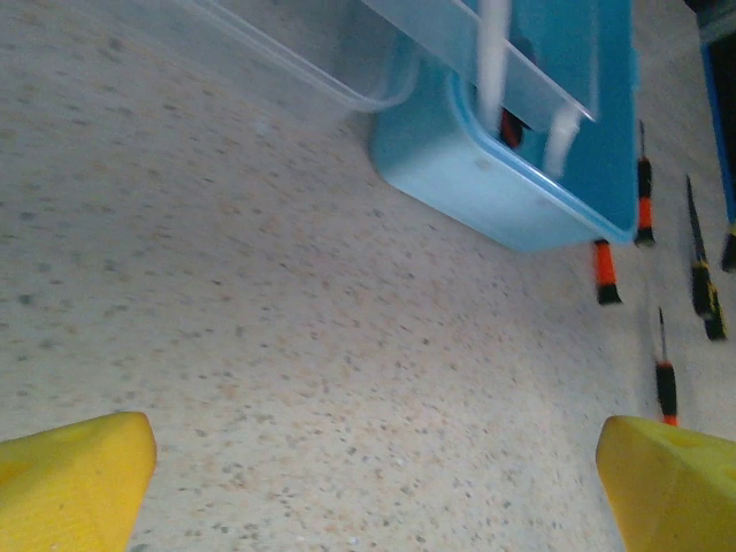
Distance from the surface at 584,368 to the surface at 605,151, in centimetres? 15.6 cm
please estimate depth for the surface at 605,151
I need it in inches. 11.2 in
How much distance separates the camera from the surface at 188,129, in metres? 0.188 m
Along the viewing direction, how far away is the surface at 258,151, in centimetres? 20.5 cm
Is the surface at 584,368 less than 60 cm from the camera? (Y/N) Y
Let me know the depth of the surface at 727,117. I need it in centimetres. 66.4 cm
